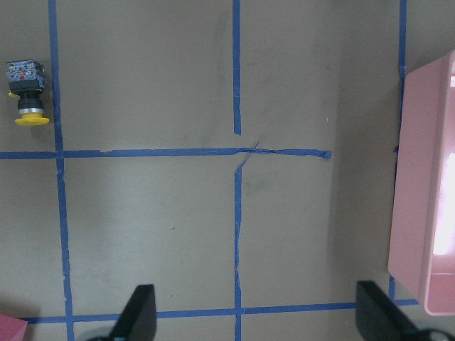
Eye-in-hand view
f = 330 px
1. Say whether the arm needs to shift left or right to align with the pink bin at (422, 239).
right
2. From where this photo was taken, how far away is the pink bin at (422, 239)? I need it in inches. Just the number.
16.3
